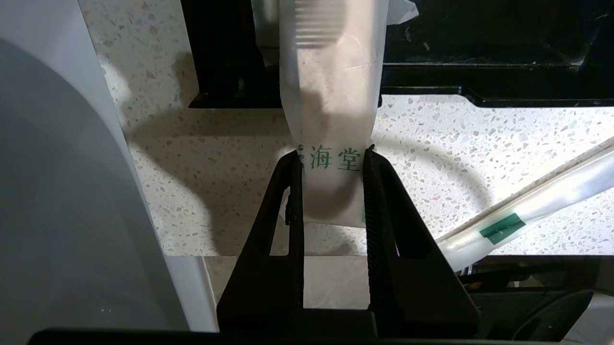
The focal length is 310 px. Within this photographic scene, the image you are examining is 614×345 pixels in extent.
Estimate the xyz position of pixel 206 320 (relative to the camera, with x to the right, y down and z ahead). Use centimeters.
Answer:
(-25.4, 35.4, 77.0)

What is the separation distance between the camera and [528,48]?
0.537 ft

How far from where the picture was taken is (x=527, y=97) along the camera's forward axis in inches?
5.37

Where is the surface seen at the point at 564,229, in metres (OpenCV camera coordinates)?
(0.206, 0.042, 0.250)

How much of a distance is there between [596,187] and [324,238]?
0.190 m

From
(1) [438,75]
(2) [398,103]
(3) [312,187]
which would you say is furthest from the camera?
(2) [398,103]

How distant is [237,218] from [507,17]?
0.208 metres

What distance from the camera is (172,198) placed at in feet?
0.743

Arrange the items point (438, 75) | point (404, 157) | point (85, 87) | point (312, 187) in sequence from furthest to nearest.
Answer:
point (85, 87) > point (404, 157) > point (438, 75) > point (312, 187)

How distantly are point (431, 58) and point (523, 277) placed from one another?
313mm

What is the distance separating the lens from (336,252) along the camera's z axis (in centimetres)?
26.1

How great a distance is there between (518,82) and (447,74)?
0.108 feet

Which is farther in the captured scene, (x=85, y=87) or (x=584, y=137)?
(x=85, y=87)

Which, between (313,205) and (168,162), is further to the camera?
(168,162)

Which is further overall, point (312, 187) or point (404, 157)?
point (404, 157)

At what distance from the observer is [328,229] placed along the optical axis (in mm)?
245

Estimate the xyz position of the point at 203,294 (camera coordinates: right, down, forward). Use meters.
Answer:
(-0.240, 0.265, 0.704)

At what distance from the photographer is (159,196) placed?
0.225m

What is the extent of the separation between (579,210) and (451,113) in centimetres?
14.5

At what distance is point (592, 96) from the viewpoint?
138 millimetres

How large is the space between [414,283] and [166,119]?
174 mm

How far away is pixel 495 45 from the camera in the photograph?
0.163 m

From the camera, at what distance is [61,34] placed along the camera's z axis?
362 millimetres
